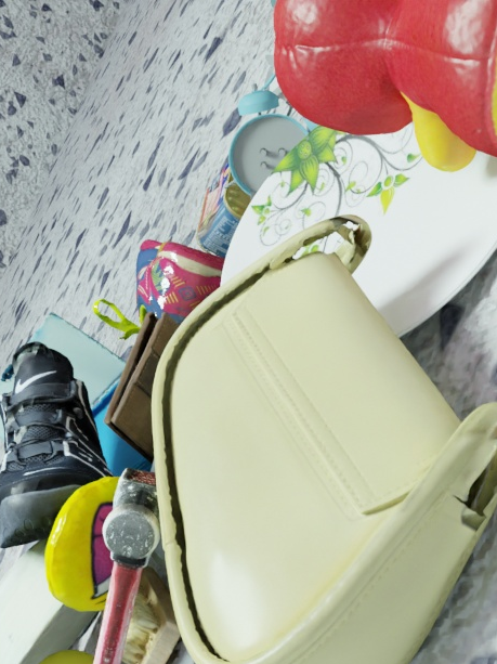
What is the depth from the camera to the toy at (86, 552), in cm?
66.3
